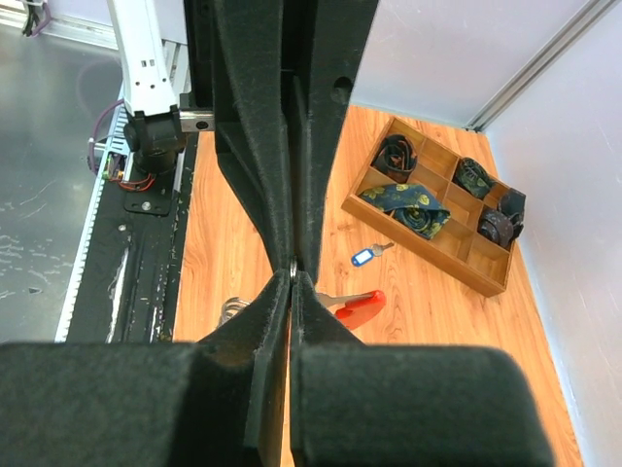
| farther from viewpoint the surface at <91, 220> vs the surface at <270, 341> | surface at <91, 220> |
| the surface at <279, 320> depth value (centimetres) | 9.4 |
| the surface at <392, 268> vs the surface at <309, 301> nearer camera | surface at <309, 301> |
| the surface at <571, 362> z-depth (centimetres) | 70.7 |
| the surface at <481, 240> distance from lens (centimetres) | 75.0 |
| direct distance the surface at <270, 341>–the surface at <392, 268> (centimetres) | 65.5 |
